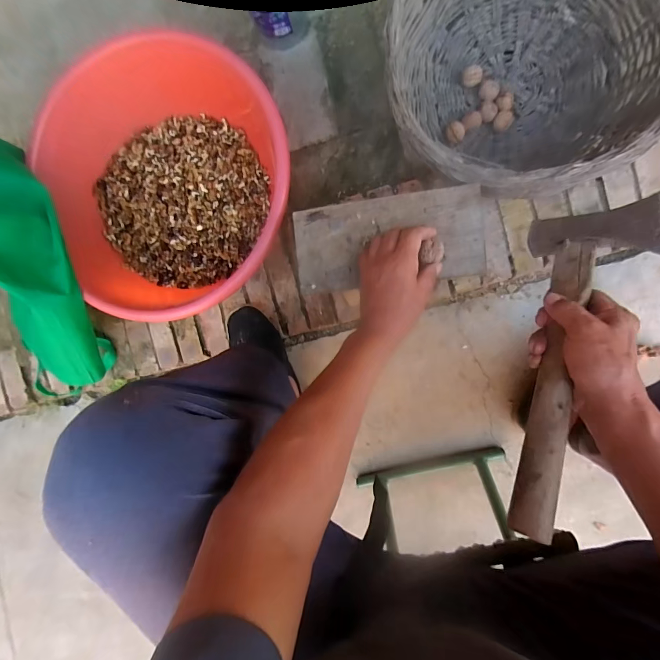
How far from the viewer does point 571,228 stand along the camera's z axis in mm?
412

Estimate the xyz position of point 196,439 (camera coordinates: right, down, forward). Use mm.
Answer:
(-113, 93, 302)

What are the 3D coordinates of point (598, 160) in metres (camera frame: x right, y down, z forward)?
(0.337, -0.212, 0.436)

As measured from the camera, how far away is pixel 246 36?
70.6 cm

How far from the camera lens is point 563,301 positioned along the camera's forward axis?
36.2cm

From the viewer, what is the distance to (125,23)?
28.63 inches

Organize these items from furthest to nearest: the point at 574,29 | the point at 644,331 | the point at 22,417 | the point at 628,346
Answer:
the point at 22,417
the point at 644,331
the point at 574,29
the point at 628,346

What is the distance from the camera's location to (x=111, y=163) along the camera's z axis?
709 mm

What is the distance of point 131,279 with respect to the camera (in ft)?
2.285

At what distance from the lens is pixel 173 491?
0.879 feet

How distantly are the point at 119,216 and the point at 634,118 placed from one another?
0.897 metres

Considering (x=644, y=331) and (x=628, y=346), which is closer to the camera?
(x=628, y=346)

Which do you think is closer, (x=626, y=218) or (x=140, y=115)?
(x=626, y=218)

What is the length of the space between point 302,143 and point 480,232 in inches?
16.51

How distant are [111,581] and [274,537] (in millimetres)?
117

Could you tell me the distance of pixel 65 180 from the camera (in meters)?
0.632

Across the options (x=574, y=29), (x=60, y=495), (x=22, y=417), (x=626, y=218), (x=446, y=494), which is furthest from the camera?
(x=22, y=417)

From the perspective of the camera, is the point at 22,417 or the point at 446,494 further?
the point at 22,417

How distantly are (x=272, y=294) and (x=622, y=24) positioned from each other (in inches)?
28.83

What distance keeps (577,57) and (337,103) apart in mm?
414

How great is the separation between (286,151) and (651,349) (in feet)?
2.435

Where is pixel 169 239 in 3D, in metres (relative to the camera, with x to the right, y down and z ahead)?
(-0.318, -0.179, 0.705)

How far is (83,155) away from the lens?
26.55 inches
